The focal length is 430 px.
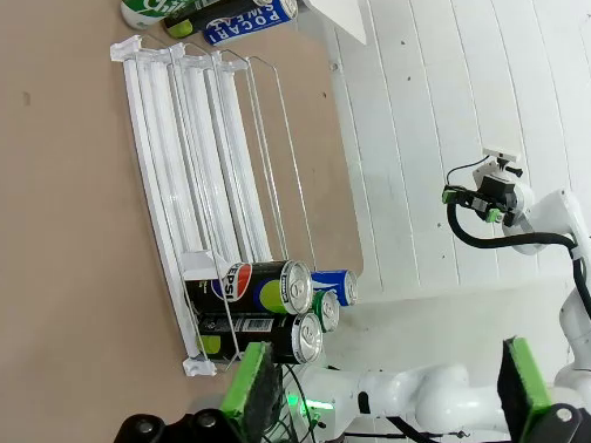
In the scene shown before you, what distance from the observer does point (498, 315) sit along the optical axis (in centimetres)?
178.9

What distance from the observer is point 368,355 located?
2149 millimetres

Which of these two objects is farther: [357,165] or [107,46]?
[357,165]

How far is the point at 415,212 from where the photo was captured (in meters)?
1.941

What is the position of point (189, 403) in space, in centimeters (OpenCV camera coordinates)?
(-12.7, 21.3, 45.8)

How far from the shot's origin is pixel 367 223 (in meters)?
2.065

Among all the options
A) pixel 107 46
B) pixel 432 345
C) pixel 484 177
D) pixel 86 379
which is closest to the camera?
pixel 86 379

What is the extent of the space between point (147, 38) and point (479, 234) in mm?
1707

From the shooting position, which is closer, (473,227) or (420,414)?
(420,414)

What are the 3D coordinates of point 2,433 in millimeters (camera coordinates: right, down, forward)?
(-237, 167, 251)

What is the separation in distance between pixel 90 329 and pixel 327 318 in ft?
0.871

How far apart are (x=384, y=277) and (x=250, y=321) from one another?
1.710m

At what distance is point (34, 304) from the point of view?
306 millimetres

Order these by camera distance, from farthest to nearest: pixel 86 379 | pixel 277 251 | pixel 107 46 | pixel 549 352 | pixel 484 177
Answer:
pixel 549 352, pixel 484 177, pixel 277 251, pixel 107 46, pixel 86 379

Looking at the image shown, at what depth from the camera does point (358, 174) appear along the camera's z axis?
2.043 m

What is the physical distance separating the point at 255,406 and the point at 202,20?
18.77 inches

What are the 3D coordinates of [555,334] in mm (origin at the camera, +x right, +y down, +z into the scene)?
(1196, 533, 1667)

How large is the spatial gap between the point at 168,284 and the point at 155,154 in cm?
14.4

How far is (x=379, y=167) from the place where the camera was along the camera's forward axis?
1.986 meters

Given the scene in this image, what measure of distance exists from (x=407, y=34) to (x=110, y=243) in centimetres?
181.3

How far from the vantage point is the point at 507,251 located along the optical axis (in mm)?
1747

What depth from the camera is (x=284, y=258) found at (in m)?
0.705

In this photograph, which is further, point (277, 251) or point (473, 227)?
point (473, 227)
